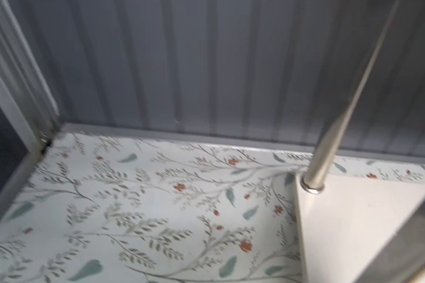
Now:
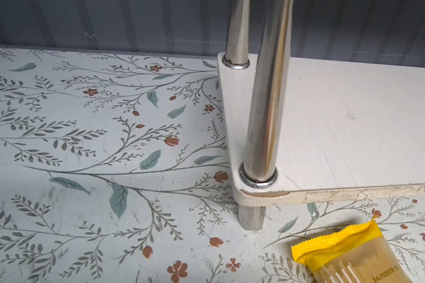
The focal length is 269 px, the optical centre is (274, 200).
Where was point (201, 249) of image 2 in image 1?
out of view
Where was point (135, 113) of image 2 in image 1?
[216, 212]
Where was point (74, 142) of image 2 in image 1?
[165, 242]
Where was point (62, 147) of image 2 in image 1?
[156, 248]
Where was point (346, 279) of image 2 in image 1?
out of view
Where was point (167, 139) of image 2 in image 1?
[242, 244]
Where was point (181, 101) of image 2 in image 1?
[254, 200]
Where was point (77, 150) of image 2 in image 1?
[168, 251]
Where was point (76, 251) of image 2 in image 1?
out of view
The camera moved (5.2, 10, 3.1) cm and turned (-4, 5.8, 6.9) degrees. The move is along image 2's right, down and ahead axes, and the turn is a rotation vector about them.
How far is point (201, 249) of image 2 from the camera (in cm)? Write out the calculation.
Same point in image 1: out of view, so can't triangulate
Estimated depth ≈ 23.6 cm
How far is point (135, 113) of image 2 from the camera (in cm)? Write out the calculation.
Same point in image 1: (216, 212)
Lens distortion: small, but non-square pixels can throw off triangulation
Estimated depth ≈ 32.2 cm
